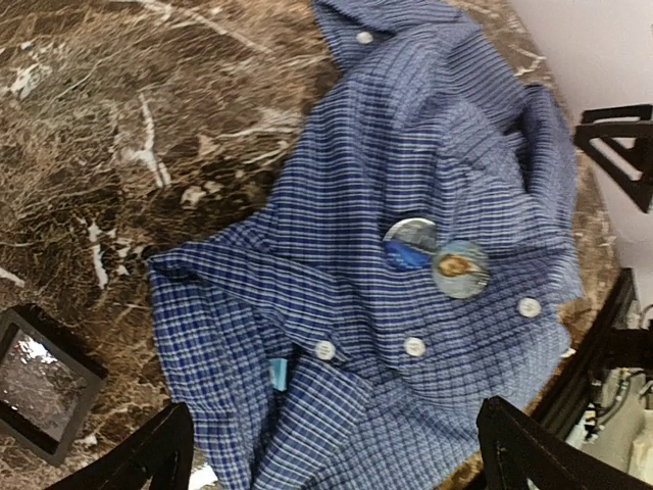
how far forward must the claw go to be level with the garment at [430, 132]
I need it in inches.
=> roughly 6.4in
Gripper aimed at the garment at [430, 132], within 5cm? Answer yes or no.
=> no
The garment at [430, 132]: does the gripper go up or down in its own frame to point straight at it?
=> up
